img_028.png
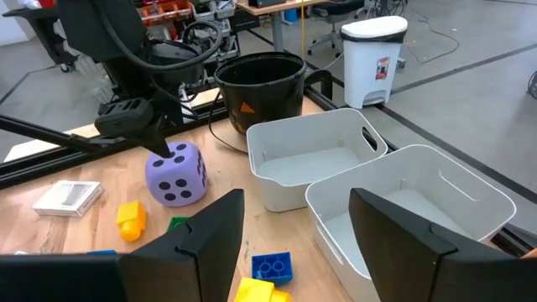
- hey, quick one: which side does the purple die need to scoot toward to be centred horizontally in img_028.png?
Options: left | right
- right
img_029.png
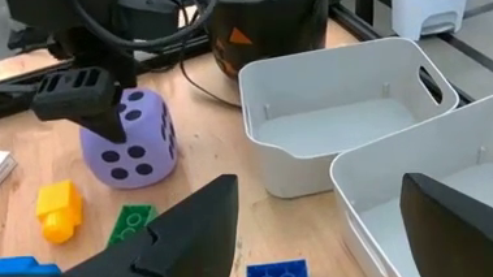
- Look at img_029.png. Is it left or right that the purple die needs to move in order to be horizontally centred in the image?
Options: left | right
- right
